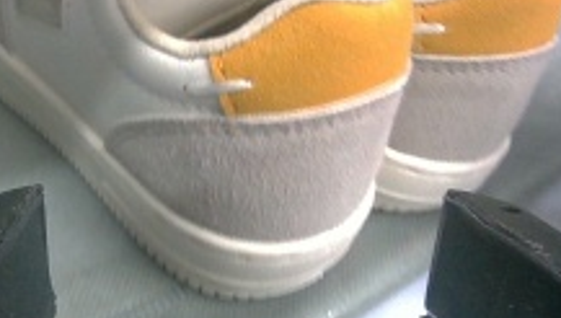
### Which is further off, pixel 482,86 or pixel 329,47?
pixel 482,86

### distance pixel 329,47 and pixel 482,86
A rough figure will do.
6 centimetres

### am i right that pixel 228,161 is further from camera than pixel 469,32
no

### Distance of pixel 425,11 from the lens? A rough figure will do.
14 centimetres

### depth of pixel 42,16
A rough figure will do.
12 centimetres

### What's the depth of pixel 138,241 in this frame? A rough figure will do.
13 centimetres

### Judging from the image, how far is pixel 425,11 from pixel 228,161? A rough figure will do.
6 centimetres

